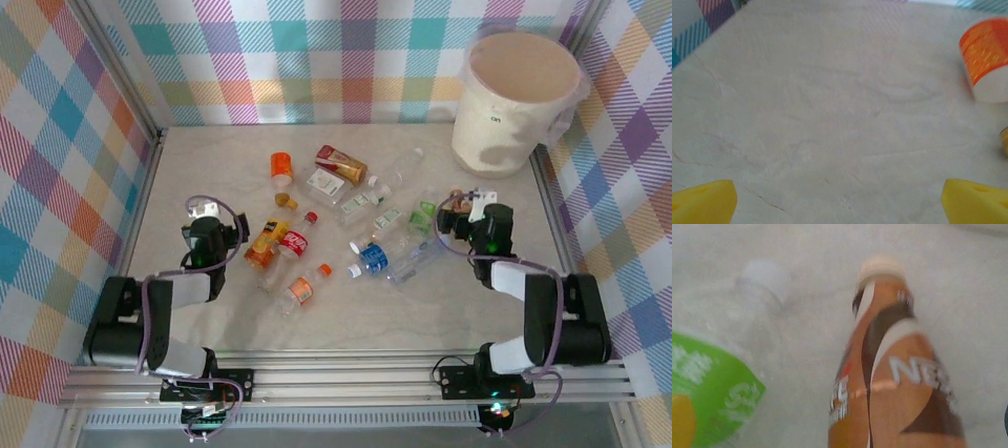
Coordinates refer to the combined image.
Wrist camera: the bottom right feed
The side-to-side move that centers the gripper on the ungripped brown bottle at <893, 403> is 0.7 inches right.
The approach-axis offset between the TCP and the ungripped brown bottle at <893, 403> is 0.8 inches.
